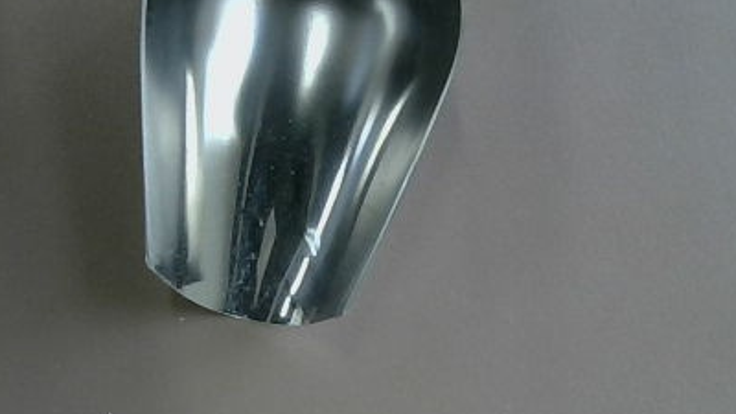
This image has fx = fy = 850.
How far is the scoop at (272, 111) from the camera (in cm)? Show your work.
Real size ≈ 9.3 cm
Endpoints: (142, 111), (437, 111)
Size in the image = 437 - 142 = 295 px
Depth = focal length * real size / size in the image = 850 * 9.3 / 295 = 26.8 cm
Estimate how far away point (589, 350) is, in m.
0.30
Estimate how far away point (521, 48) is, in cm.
29.3
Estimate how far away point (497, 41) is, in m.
0.29
